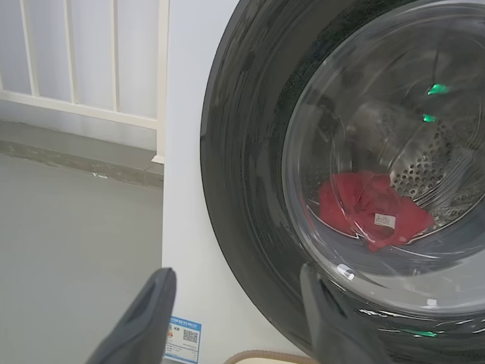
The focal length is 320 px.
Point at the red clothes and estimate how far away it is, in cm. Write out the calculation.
Location: (374, 210)
Endpoints: (348, 234), (393, 187)
Size in pixels = √((393 - 348)² + (234 - 187)²) = 65 px
Real size ≈ 9.4 cm
Distance = focal length · real size / size in pixels = 320 · 9.4 / 65 = 46.3 cm
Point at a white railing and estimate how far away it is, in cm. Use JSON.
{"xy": [31, 99], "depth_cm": 107.8}
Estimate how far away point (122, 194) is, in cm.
109.0
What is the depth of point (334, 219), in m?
0.490
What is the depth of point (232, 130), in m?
0.338
